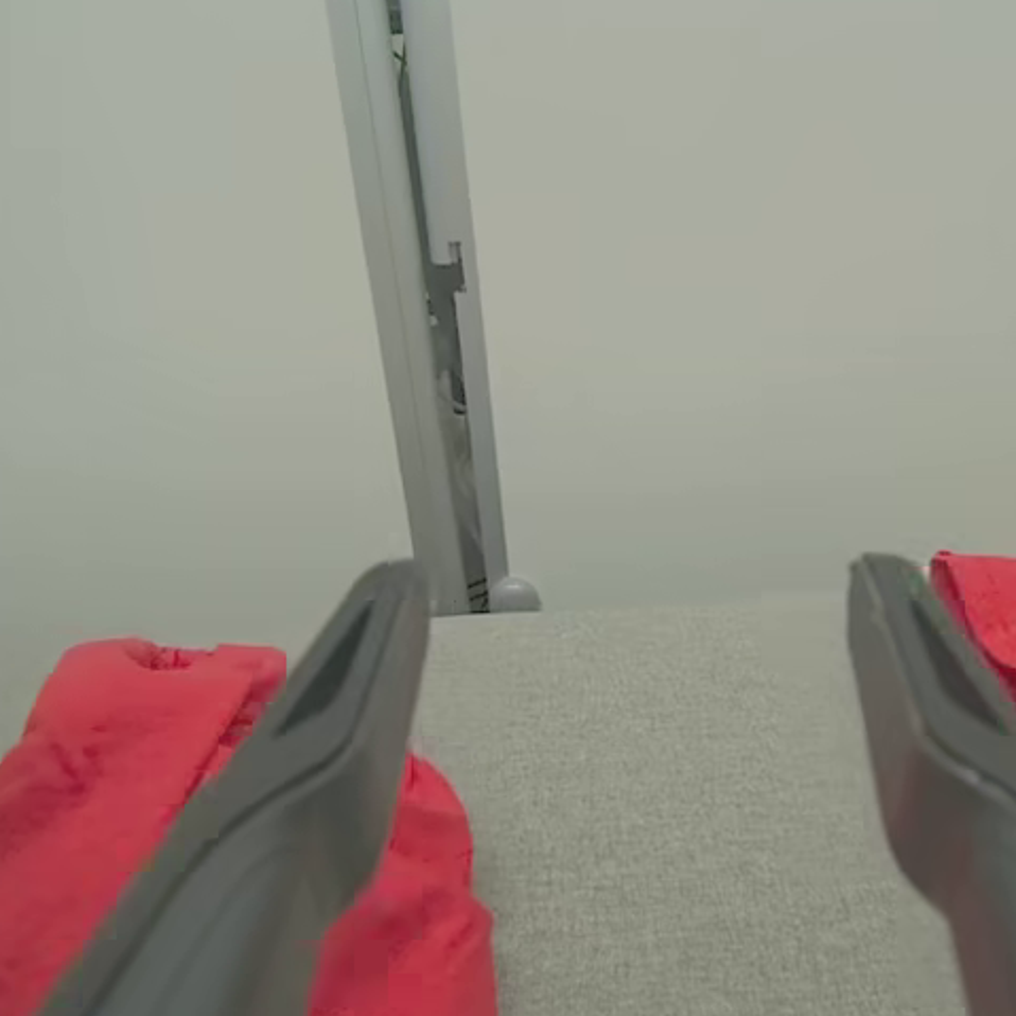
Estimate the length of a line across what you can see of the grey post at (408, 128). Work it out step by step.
Physical size ≈ 7.3 cm
Opposite edges: (349, 136), (458, 122)
Size in the image = √((458 − 349)² + (136 − 122)²) = 110 px
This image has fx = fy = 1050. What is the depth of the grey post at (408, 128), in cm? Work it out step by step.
Depth = focal length × physical size / size in the image = 1050 × 7.3 / 110 = 69.7 cm
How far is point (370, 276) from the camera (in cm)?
72.1
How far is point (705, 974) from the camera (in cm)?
27.4
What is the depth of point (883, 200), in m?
0.700
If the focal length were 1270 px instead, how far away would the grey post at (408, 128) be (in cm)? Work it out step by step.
Depth = focal length × physical size / size in the image = 1270 × 7.3 / 110 = 84.3 cm
